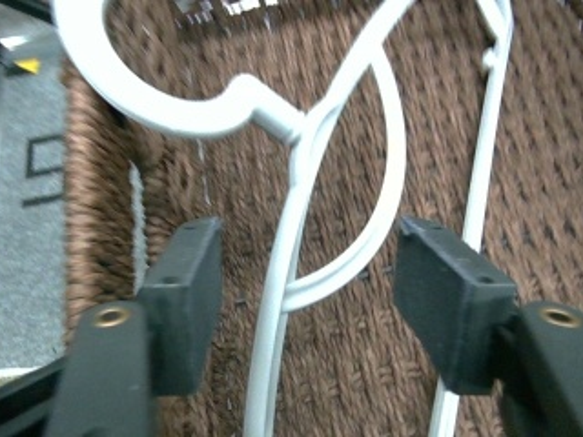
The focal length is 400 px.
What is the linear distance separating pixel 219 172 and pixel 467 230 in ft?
0.436

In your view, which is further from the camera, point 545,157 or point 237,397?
point 545,157

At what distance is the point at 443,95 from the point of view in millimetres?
231

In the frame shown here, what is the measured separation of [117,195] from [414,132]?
0.559 feet

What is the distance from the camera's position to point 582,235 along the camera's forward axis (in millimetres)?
198

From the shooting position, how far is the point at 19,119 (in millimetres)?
1137

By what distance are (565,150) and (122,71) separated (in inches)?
8.74

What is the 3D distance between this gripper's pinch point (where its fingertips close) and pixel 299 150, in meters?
0.042

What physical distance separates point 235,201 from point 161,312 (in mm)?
146

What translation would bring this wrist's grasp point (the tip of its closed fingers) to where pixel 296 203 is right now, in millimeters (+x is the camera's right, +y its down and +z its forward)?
(-4, -13, 25)

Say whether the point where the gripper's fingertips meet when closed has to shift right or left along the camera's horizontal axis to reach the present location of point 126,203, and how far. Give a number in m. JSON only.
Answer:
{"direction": "left", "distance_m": 0.052}

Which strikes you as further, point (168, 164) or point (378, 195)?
point (378, 195)

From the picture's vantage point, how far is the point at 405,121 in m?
0.225

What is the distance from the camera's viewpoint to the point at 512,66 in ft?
0.773

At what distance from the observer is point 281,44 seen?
24.8 centimetres

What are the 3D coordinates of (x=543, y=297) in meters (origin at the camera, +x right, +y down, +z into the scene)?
(0.118, 0.037, 0.188)

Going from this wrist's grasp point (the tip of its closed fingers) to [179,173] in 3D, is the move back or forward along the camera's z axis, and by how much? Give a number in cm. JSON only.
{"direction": "forward", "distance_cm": 5.0}

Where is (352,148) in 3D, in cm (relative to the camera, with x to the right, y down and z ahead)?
(3.3, -3.9, 22.0)

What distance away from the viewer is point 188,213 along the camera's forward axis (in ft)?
0.540

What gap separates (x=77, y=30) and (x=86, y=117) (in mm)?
23

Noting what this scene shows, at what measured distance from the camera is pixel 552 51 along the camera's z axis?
0.239 m

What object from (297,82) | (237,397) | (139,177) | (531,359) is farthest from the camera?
(297,82)

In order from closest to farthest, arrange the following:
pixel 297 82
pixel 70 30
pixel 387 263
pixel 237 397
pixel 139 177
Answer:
pixel 70 30
pixel 139 177
pixel 237 397
pixel 387 263
pixel 297 82

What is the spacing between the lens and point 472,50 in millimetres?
242

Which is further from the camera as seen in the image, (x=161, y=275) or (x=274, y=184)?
(x=274, y=184)

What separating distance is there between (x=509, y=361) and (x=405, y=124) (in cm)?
17.6

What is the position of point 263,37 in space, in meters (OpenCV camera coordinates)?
(-0.018, -0.116, 0.251)
